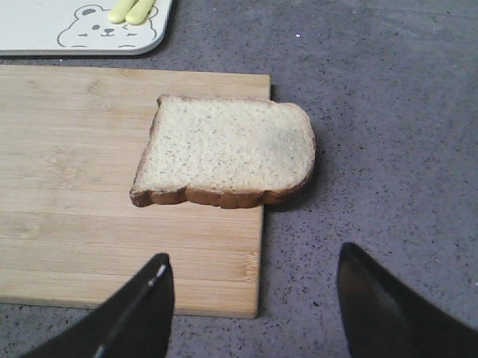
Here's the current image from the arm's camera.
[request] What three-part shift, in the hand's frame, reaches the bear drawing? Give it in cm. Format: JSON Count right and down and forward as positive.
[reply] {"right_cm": -19.5, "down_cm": -6.4, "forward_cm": 39.7}
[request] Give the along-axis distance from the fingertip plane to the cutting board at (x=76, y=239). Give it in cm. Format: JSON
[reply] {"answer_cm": 15.1}
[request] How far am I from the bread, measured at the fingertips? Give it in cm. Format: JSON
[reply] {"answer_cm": 20.3}
